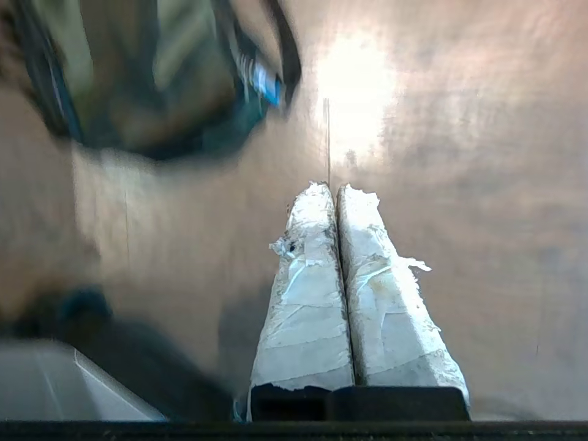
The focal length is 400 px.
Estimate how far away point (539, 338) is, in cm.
56.5
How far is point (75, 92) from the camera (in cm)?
40.6
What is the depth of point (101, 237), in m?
0.569
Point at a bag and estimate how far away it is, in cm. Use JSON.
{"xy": [147, 78], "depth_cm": 39.3}
